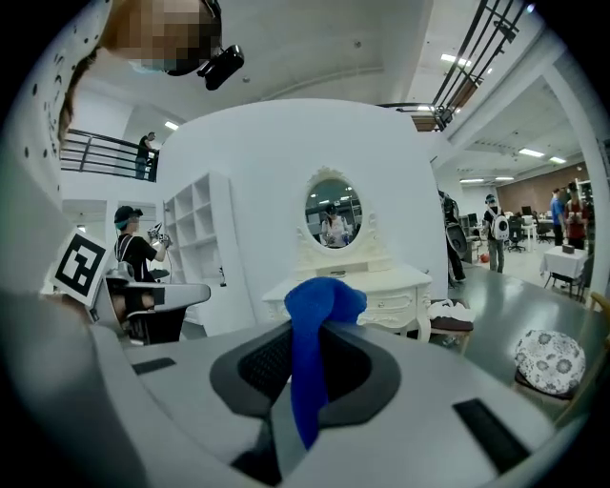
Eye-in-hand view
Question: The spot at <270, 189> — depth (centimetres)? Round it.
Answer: About 122 cm.

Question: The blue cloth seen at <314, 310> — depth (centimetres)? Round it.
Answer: About 10 cm.

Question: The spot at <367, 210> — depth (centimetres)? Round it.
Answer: About 101 cm.

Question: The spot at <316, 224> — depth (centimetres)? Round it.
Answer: About 115 cm.

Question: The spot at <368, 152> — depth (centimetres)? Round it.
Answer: About 97 cm.

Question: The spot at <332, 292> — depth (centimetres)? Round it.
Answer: About 10 cm.

